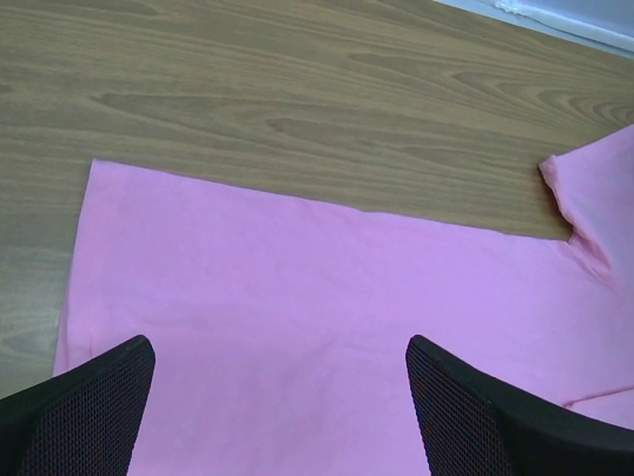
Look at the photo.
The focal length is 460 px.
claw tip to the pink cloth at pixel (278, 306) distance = 7.3 inches
